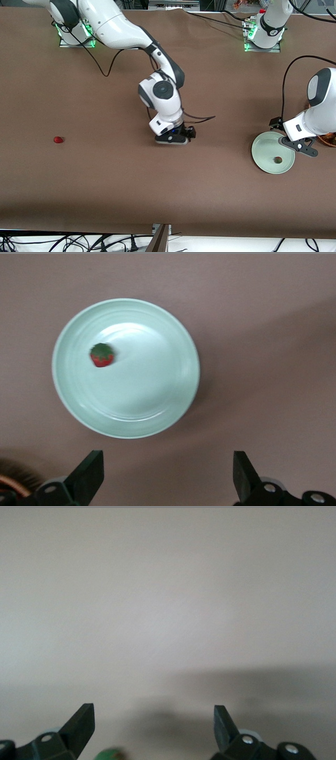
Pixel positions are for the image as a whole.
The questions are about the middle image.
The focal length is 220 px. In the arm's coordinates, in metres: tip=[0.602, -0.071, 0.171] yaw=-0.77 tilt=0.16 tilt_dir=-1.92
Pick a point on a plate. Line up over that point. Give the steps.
Plate: at (150, 383)
Going straight down, the gripper lands at: (168, 388)
Gap right in the image ~ -0.027 m
Gap up in the image ~ 0.007 m
Image right, in the arm's axes = (cos(yaw), sin(yaw)) = (cos(-0.77), sin(-0.77)) = (0.718, -0.696)
Image up, in the arm's axes = (-sin(yaw), cos(yaw)) = (0.696, 0.718)
Move = gap right * image right + gap up * image up = -0.027 * (0.718, -0.696) + 0.007 * (0.696, 0.718) = (-0.015, 0.024) m
Target = tip + move = (0.602, -0.071) + (-0.015, 0.024) = (0.587, -0.047) m
Length of the move = sqrt((-0.015)**2 + 0.024**2) = 0.028 m
Lined up before moving (within 0.02 m)? 0.028 >= 0.02, so no
